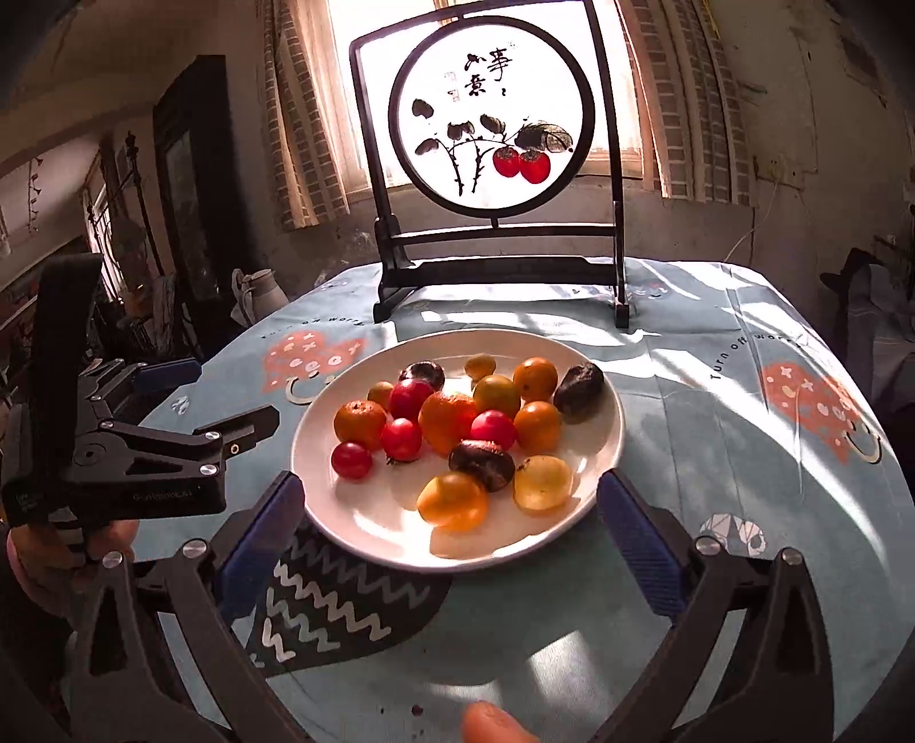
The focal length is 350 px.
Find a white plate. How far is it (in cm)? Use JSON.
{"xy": [370, 517], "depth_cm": 22.3}
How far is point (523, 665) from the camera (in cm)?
13.0
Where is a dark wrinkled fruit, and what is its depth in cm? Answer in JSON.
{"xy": [484, 460], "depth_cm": 20.6}
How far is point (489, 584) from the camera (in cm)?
17.5
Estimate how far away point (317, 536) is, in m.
0.220
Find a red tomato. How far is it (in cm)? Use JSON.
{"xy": [350, 460], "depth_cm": 24.5}
